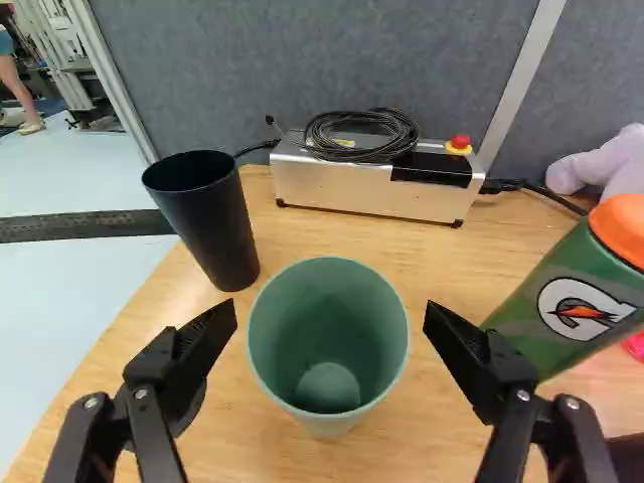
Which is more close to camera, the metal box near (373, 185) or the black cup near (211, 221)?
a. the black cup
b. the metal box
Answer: a. the black cup
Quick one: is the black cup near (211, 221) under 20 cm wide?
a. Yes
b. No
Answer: a. Yes
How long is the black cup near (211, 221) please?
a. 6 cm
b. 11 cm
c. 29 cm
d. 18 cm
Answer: d. 18 cm
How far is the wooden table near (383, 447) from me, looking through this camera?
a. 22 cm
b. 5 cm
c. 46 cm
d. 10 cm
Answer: a. 22 cm
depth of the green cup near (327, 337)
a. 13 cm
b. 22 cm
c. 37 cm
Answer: b. 22 cm
